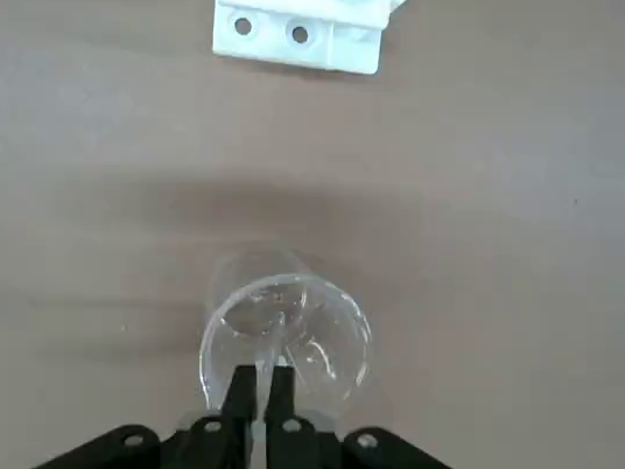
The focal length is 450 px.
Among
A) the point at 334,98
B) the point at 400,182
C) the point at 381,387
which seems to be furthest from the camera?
the point at 381,387

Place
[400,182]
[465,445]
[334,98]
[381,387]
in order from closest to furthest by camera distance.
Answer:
[334,98]
[400,182]
[381,387]
[465,445]

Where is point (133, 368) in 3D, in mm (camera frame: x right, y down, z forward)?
(-114, 85, 280)

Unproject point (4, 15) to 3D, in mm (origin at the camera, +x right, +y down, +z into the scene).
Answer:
(-164, -116, 232)

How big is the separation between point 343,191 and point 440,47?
0.366 ft

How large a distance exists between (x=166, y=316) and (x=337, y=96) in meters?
0.175

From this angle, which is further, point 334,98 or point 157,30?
point 334,98

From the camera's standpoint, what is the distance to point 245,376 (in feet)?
0.453

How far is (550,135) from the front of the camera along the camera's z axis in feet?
1.073

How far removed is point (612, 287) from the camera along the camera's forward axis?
36.4 centimetres

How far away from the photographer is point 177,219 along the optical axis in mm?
272

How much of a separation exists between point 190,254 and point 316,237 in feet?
0.266

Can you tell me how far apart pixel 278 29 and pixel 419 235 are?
15.9cm

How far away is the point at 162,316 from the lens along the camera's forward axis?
279mm

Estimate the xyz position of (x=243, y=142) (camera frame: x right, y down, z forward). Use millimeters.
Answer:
(-42, -56, 274)

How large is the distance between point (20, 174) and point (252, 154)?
132 mm

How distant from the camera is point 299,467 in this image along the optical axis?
0.288ft

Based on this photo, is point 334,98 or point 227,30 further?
point 334,98

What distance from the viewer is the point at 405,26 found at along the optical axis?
0.944 ft

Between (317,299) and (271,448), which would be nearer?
(271,448)

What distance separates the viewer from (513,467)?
0.371m

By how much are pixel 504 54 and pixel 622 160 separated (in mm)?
127

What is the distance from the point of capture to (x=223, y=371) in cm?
24.0
